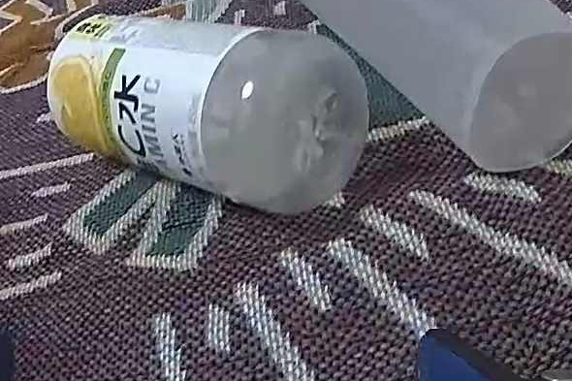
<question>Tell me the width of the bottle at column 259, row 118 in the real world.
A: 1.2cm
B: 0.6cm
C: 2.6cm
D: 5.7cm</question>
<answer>D: 5.7cm</answer>
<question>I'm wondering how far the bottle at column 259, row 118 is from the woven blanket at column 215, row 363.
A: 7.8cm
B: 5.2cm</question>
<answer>A: 7.8cm</answer>
